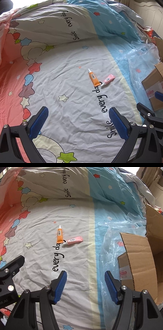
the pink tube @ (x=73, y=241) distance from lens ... 266 mm.
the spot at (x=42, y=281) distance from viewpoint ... 206 mm.
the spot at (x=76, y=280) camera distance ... 221 mm.
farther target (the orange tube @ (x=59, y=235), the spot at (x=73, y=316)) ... The orange tube @ (x=59, y=235).
